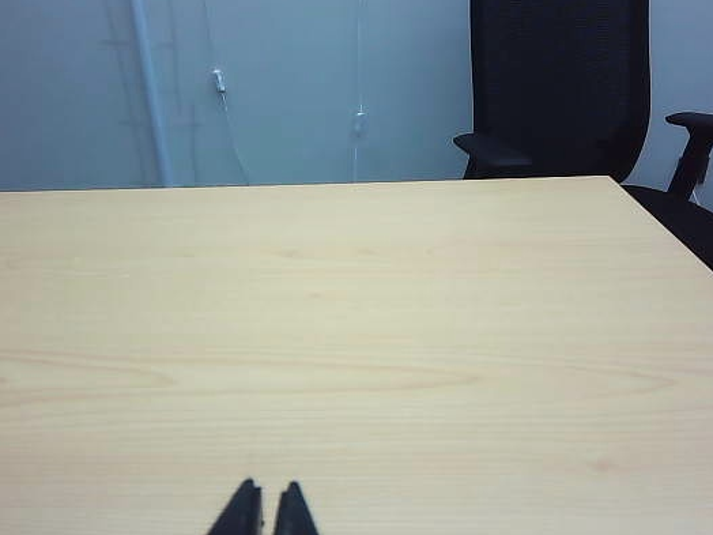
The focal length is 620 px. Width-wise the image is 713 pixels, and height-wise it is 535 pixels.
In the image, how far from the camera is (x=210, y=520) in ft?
0.955

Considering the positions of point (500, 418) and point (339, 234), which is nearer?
point (500, 418)

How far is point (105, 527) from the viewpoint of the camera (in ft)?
0.946

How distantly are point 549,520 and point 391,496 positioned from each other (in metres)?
0.073

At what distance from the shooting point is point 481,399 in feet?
1.200

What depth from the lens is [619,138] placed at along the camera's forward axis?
1559mm

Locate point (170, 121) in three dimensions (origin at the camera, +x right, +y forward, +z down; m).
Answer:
(-0.567, 1.871, -0.445)

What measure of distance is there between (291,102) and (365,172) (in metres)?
0.307

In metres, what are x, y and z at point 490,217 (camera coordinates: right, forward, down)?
(0.132, 0.616, -0.050)

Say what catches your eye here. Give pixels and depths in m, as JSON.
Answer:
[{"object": "black office chair", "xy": [559, 64], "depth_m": 1.462}]

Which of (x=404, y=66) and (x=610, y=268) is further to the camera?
(x=404, y=66)

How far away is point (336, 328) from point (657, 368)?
0.674 ft

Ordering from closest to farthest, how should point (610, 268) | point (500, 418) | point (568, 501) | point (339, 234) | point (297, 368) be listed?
1. point (568, 501)
2. point (500, 418)
3. point (297, 368)
4. point (610, 268)
5. point (339, 234)

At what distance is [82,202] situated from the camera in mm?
691

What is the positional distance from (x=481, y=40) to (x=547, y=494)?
1.284 meters

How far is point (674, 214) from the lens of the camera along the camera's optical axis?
150.2 cm

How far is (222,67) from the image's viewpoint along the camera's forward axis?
180.1 centimetres

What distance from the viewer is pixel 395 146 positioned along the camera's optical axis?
6.197 ft
